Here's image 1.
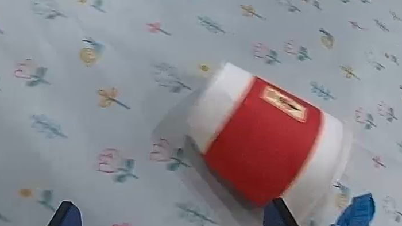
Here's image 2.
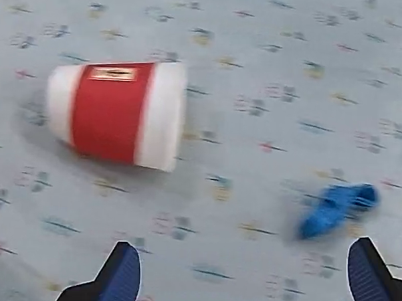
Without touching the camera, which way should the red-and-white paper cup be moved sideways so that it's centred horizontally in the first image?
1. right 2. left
2
